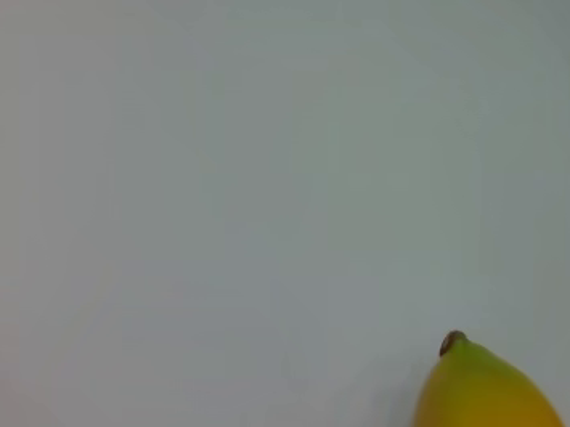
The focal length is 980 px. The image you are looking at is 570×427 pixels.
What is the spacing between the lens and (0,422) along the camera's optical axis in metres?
0.23

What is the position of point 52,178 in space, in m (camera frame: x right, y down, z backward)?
(-0.070, -0.011, -0.297)

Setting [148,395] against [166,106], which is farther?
[166,106]

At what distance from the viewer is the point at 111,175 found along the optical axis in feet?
0.99

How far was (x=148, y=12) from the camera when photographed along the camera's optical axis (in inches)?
15.09

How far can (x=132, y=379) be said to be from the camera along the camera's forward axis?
24.3 cm

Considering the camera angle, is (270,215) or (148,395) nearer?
(148,395)

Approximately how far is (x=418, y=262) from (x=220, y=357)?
72 millimetres

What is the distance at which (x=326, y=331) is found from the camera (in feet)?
0.87

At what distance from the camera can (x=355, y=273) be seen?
284 millimetres

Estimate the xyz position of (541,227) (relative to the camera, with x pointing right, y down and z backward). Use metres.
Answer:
(0.083, 0.004, -0.316)

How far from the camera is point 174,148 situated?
0.32 meters

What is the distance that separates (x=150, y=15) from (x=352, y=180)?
11.8 centimetres

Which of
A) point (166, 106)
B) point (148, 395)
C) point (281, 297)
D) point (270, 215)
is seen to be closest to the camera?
point (148, 395)

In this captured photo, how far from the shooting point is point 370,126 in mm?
346

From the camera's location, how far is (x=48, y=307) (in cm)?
25.7

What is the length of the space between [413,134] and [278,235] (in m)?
0.08

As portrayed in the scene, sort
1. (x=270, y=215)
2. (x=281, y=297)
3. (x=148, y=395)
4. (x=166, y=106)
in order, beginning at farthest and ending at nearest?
(x=166, y=106), (x=270, y=215), (x=281, y=297), (x=148, y=395)

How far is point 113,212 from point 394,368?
0.09 m

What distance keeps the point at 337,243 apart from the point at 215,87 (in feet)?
0.29

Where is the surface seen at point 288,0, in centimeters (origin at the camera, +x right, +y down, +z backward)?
(0.1, -9.0, -40.9)

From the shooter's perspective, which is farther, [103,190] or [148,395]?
[103,190]

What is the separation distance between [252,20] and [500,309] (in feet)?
0.56
